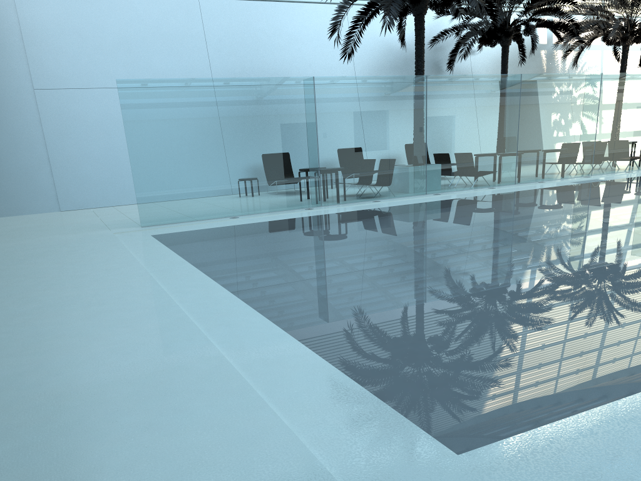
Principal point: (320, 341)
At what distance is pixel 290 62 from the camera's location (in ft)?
58.1

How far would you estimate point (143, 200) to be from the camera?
10.6 metres

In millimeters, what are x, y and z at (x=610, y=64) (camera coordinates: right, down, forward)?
(12408, -11905, 23390)

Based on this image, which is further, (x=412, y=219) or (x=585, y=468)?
(x=412, y=219)

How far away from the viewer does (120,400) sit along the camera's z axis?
3.13 m

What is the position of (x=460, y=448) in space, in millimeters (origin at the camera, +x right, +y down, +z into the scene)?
(643, 487, 2508)

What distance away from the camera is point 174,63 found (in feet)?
53.4

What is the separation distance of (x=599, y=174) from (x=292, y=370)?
609 inches

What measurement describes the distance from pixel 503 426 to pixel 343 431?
2.57 ft

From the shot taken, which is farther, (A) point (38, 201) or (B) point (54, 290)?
(A) point (38, 201)

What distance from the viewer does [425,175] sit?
43.2 ft

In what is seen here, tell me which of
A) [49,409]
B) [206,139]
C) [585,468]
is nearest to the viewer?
[585,468]

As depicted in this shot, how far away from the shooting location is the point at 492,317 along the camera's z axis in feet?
13.9

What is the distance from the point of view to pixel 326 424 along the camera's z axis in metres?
2.75

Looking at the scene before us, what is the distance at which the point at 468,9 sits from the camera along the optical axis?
17.1m

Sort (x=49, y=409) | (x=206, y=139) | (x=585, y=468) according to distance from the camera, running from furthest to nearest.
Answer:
(x=206, y=139) > (x=49, y=409) > (x=585, y=468)

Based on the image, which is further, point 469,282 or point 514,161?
point 514,161

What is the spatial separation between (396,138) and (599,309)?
9400 mm

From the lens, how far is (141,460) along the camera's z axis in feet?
8.20

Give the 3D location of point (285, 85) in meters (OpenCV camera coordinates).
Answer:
(-0.71, -5.24, 11.15)

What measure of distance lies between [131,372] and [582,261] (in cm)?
478

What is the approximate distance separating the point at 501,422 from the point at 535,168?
13747 mm

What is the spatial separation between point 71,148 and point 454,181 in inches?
416
